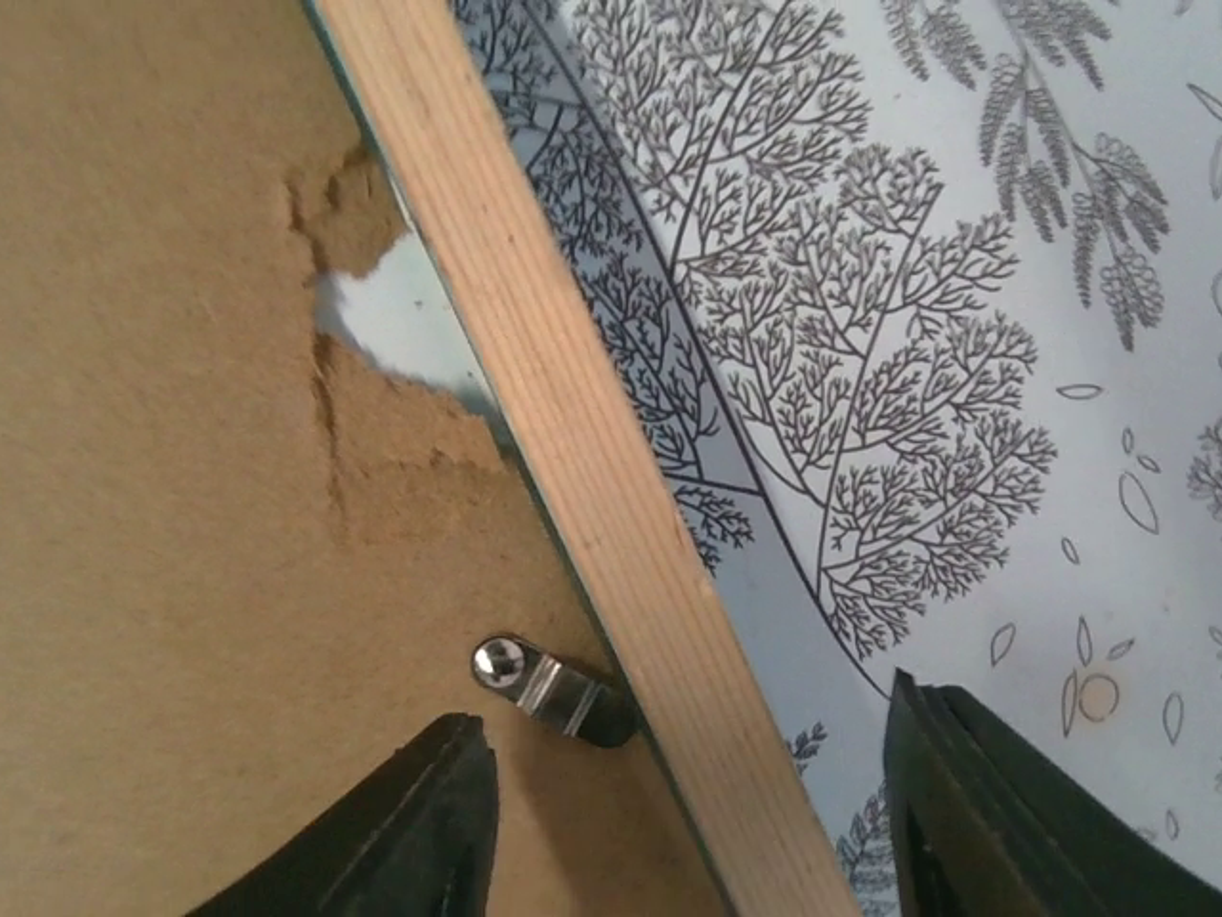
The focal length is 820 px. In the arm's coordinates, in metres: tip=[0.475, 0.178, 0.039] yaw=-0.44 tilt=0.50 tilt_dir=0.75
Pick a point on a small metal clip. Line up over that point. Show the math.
Small metal clip: at (562, 696)
Spot straight below the gripper: (678, 742)
Error right in the picture ≈ -0.013 m
Error up in the picture ≈ 0.005 m
Picture right, in the arm's axes = (cos(yaw), sin(yaw)) = (cos(-0.44), sin(-0.44)) = (0.905, -0.426)
Picture up, in the arm's axes = (-sin(yaw), cos(yaw)) = (0.426, 0.905)
Move = error right * picture right + error up * picture up = -0.013 * (0.905, -0.426) + 0.005 * (0.426, 0.905) = (-0.010, 0.010) m
Target = tip + move = (0.475, 0.178) + (-0.010, 0.010) = (0.465, 0.188) m
Distance to move = sqrt((-0.010)^2 + 0.010^2) = 0.014 m
Already lined up (within 0.02 m)? 0.014 < 0.02, so yes
